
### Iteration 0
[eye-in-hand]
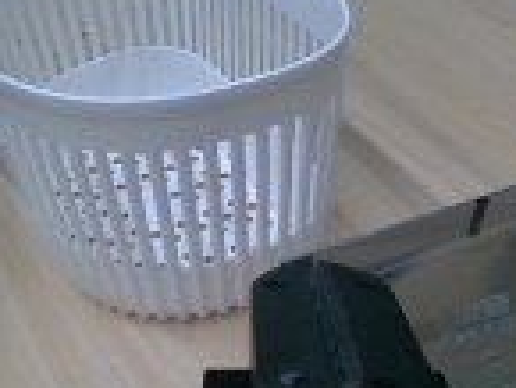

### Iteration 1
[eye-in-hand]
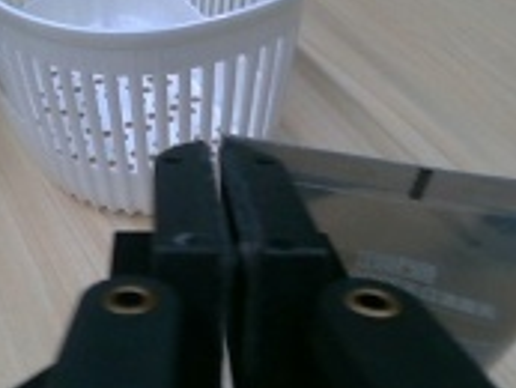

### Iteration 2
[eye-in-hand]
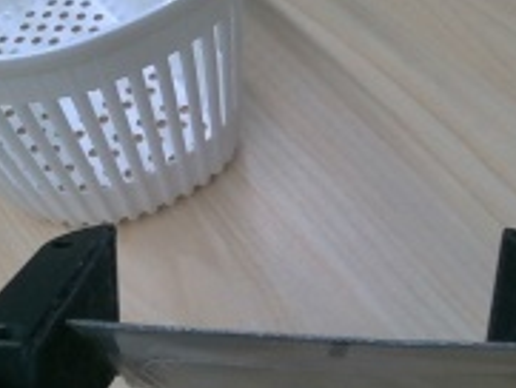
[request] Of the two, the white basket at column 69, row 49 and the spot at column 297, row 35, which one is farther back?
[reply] spot at column 297, row 35
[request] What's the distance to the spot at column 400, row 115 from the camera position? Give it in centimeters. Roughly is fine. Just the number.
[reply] 26
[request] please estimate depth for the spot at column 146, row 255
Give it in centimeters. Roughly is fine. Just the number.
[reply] 23
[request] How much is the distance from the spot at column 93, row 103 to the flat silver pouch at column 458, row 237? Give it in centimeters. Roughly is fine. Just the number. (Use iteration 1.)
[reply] 15
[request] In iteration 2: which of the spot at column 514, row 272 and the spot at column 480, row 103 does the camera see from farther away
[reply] spot at column 480, row 103
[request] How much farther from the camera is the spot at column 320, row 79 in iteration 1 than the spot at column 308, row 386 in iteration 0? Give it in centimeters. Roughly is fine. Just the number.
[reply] 26
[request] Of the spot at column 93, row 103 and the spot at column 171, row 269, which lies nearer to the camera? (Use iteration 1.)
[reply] spot at column 171, row 269
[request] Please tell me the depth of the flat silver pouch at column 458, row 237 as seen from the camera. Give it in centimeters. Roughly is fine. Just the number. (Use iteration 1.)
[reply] 9
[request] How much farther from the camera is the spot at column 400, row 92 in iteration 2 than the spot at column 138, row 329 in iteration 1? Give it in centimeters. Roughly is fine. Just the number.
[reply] 21
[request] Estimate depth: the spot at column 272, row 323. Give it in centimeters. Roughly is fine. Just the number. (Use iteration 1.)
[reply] 8
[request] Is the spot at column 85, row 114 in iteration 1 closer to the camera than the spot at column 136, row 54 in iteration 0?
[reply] Yes
